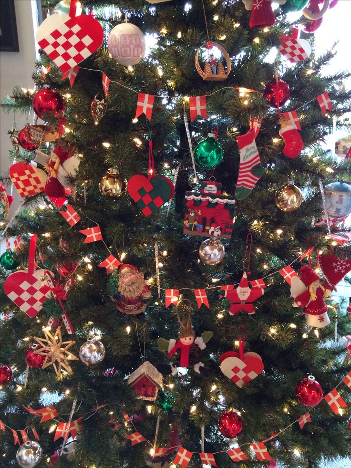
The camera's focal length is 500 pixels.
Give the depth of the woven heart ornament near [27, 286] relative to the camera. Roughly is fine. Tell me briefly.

1040 millimeters.

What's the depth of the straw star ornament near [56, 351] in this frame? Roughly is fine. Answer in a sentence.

The camera is 1059 millimeters from the straw star ornament near [56, 351].

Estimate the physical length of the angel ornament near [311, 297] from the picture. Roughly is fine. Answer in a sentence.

I make the angel ornament near [311, 297] about 128 millimeters.

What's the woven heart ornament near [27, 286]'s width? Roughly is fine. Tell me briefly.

Something like 97 millimeters.

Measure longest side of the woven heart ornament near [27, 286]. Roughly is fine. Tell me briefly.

Approximately 169 millimeters.

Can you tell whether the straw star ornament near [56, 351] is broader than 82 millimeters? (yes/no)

Yes.

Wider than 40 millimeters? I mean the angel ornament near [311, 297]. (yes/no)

Yes.

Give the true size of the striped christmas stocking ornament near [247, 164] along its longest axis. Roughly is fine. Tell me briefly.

136 millimeters.

